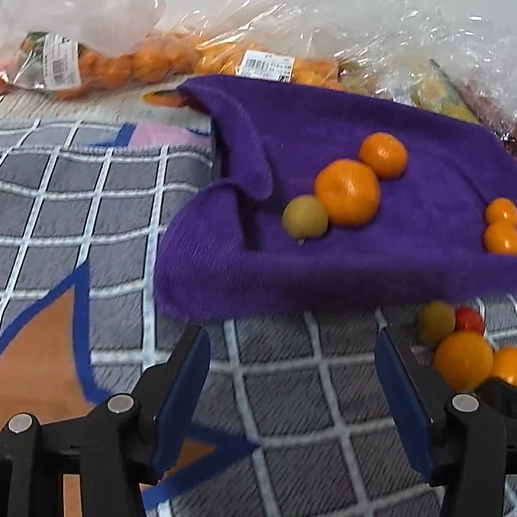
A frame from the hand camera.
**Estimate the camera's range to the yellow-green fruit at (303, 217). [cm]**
21.0 cm

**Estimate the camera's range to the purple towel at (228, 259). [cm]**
15.8 cm

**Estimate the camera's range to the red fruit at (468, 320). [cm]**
19.4 cm

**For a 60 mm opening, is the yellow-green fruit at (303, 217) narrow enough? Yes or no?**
yes

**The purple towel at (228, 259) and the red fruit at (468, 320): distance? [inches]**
5.7 in

